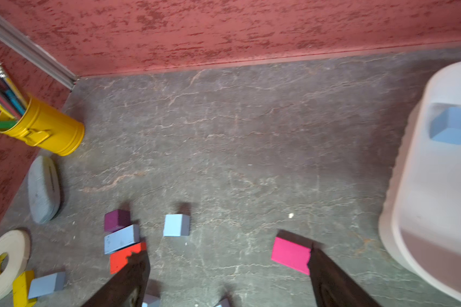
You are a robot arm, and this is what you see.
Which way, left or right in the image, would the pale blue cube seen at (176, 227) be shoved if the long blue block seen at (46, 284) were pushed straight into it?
Right
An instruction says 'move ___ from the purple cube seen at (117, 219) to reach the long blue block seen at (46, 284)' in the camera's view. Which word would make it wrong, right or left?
Right
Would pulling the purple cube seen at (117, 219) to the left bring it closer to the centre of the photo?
No
